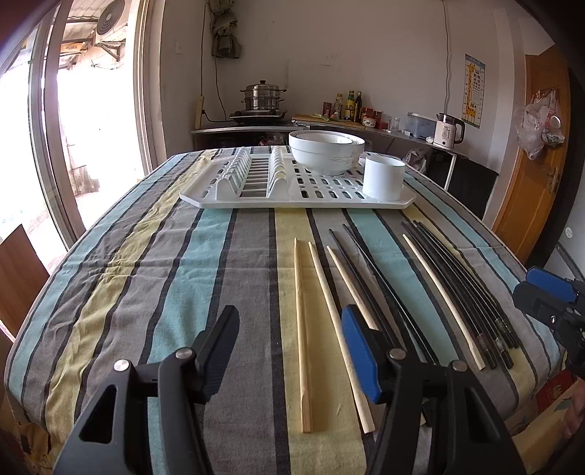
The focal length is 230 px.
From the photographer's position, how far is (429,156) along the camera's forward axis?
139.7 cm

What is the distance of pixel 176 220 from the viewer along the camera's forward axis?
28.4 centimetres

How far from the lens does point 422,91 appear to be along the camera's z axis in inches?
46.70

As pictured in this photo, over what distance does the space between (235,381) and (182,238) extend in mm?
184

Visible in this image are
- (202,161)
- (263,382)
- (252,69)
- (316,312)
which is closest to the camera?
(263,382)

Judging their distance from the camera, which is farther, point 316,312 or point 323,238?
point 323,238

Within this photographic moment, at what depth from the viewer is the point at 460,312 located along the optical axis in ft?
0.556

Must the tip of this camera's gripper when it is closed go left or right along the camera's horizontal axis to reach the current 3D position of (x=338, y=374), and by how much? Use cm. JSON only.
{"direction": "right", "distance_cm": 3.3}

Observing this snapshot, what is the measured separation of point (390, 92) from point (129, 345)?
6.299ft

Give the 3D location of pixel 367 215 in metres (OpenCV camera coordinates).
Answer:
(0.113, -0.052, 0.308)

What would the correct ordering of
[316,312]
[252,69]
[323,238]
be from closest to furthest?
[316,312]
[323,238]
[252,69]

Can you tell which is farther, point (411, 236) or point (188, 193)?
point (188, 193)

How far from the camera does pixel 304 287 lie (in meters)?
0.198

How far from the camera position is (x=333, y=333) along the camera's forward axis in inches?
6.31

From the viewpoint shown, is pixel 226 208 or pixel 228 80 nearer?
pixel 226 208

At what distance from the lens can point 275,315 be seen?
0.564 ft

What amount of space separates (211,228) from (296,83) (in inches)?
64.45

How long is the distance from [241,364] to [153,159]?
4.263 ft

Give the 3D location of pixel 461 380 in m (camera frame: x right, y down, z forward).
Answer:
(0.060, 0.045, 0.051)

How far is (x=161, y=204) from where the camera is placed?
327 millimetres

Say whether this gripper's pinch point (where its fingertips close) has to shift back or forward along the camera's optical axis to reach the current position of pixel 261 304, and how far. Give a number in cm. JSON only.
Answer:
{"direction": "forward", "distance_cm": 5.0}

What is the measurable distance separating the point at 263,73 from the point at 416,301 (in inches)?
71.61

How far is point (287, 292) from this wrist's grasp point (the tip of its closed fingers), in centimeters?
6.2

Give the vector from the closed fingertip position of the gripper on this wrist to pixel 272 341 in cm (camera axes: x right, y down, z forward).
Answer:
(-1.2, 3.0, 2.3)

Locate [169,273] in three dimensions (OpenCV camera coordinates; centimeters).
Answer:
(-11.9, 2.3, 20.2)

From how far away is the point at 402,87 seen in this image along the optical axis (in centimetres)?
121.0

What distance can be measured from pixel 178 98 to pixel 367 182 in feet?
4.083
